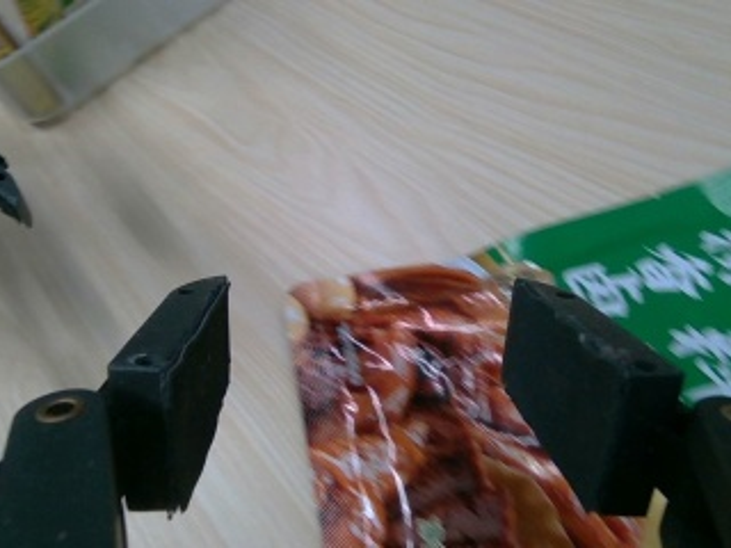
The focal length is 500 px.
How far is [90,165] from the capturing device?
0.286m

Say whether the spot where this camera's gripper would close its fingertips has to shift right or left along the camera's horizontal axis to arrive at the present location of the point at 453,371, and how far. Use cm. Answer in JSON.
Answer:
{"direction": "right", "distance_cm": 3.3}

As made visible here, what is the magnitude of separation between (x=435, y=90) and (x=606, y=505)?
0.791ft

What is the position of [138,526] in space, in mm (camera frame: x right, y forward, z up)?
(-86, 179, -96)

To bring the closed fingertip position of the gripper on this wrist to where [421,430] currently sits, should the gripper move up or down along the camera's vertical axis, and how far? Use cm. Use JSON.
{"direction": "down", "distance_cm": 4.5}

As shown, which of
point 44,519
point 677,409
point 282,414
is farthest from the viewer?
point 282,414

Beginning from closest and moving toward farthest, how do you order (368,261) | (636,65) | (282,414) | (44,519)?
1. (44,519)
2. (282,414)
3. (368,261)
4. (636,65)

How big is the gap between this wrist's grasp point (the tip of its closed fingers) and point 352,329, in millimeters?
87

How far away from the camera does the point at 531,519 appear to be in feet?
0.516

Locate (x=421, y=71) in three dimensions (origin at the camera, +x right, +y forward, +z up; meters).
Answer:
(0.031, 0.286, 0.115)

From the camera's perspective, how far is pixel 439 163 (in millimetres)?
250

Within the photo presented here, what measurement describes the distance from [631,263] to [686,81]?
11.8 centimetres

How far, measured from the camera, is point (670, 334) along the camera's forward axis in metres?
0.182

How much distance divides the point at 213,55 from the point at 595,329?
1.047ft

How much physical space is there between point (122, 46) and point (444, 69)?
209 millimetres

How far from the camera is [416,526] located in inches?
6.32

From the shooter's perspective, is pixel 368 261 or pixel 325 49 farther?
pixel 325 49

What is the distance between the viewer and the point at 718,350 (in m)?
0.178

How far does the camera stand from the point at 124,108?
0.310 metres

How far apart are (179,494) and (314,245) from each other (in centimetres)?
17.1

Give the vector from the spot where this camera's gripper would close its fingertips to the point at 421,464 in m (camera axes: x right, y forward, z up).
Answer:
(0.020, 0.056, -0.055)

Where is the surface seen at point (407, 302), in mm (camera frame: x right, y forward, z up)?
(16, 202, -12)

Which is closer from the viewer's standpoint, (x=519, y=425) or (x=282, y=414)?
(x=519, y=425)

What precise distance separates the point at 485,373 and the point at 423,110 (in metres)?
0.152

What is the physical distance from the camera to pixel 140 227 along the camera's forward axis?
0.839ft

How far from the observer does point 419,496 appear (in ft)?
0.538

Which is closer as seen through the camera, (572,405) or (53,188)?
(572,405)
